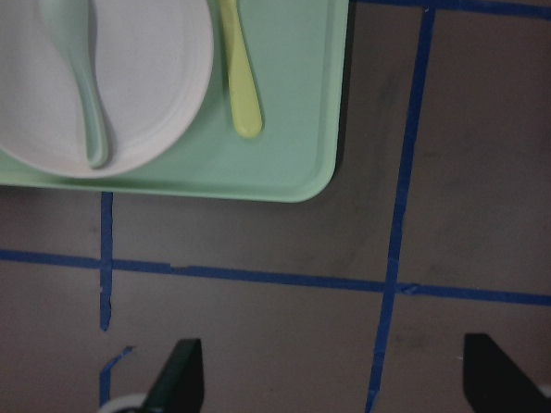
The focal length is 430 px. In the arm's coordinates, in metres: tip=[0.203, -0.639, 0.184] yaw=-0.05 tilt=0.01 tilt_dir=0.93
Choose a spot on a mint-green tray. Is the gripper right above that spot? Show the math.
Mint-green tray: at (293, 7)
Going straight down, the gripper lands at: (313, 238)
Offset right in the picture ≈ -0.011 m
Offset up in the picture ≈ 0.182 m
Picture right, in the arm's axes = (cos(yaw), sin(yaw)) = (cos(-0.05), sin(-0.05)) = (0.999, -0.050)
Picture up, in the arm's axes = (-sin(yaw), cos(yaw)) = (0.050, 0.999)
Move = offset right · picture right + offset up · picture up = -0.011 · (0.999, -0.050) + 0.182 · (0.050, 0.999) = (-0.002, 0.182) m
New position = tip + move = (0.203, -0.639) + (-0.002, 0.182) = (0.201, -0.457) m
Distance to move = √((-0.002)² + 0.182²) = 0.182 m
Lined up (within 0.02 m)? 0.182 ≥ 0.02, so no
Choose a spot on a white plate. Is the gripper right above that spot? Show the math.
White plate: at (153, 51)
Going straight down, the gripper lands at: (313, 238)
Offset right in the picture ≈ -0.119 m
Offset up in the picture ≈ 0.151 m
Picture right, in the arm's axes = (cos(yaw), sin(yaw)) = (cos(-0.05), sin(-0.05)) = (0.999, -0.050)
Picture up, in the arm's axes = (-sin(yaw), cos(yaw)) = (0.050, 0.999)
Move = offset right · picture right + offset up · picture up = -0.119 · (0.999, -0.050) + 0.151 · (0.050, 0.999) = (-0.111, 0.157) m
New position = tip + move = (0.203, -0.639) + (-0.111, 0.157) = (0.092, -0.482) m
Distance to move = √((-0.111)² + 0.157²) = 0.192 m
Lined up (within 0.02 m)? 0.192 ≥ 0.02, so no
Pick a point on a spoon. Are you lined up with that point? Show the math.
Spoon: at (65, 6)
Going straight down, the gripper lands at: (313, 238)
Offset right in the picture ≈ -0.179 m
Offset up in the picture ≈ 0.184 m
Picture right, in the arm's axes = (cos(yaw), sin(yaw)) = (cos(-0.05), sin(-0.05)) = (0.999, -0.050)
Picture up, in the arm's axes = (-sin(yaw), cos(yaw)) = (0.050, 0.999)
Move = offset right · picture right + offset up · picture up = -0.179 · (0.999, -0.050) + 0.184 · (0.050, 0.999) = (-0.170, 0.193) m
New position = tip + move = (0.203, -0.639) + (-0.170, 0.193) = (0.033, -0.446) m
Distance to move = √((-0.170)² + 0.193²) = 0.257 m
Lined up (within 0.02 m)? 0.257 ≥ 0.02, so no
